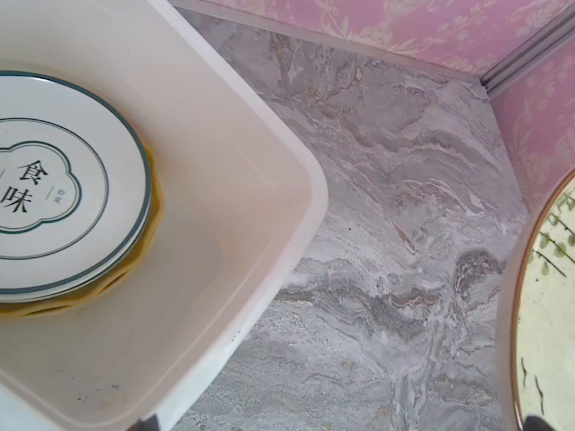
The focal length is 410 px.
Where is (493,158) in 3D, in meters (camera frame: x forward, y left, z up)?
(0.727, -0.391, 0.101)

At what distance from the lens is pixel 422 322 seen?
53.2cm

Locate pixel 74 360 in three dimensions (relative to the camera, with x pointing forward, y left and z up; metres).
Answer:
(0.367, 0.173, -0.112)

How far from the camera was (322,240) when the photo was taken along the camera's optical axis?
511mm

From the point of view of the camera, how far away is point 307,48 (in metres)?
0.62

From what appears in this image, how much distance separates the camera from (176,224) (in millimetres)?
438

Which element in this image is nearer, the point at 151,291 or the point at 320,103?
the point at 151,291

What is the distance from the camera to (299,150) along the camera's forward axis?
1.031 ft

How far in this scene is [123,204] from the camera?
37.4cm

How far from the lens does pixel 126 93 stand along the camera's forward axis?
0.40 meters

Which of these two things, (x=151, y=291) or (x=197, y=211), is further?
(x=197, y=211)

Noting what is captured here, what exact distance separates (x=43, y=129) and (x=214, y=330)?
9.47 inches

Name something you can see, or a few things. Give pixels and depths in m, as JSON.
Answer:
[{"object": "white plastic bin", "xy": [266, 120], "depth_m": 0.312}, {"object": "white dark-rimmed plate", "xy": [8, 190], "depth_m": 0.353}]

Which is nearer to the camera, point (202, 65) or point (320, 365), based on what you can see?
point (202, 65)

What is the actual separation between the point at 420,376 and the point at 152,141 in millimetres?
403

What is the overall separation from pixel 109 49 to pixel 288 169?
186 mm

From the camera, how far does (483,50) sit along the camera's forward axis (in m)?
0.76

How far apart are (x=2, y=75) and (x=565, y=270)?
17.02 inches
